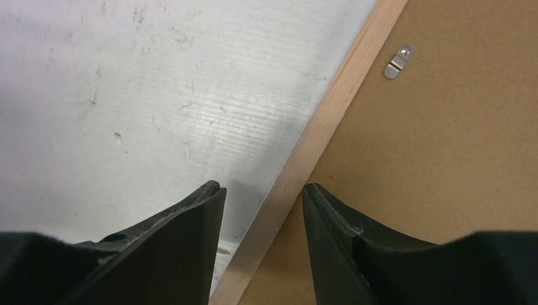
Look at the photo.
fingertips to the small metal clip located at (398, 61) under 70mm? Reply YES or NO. NO.
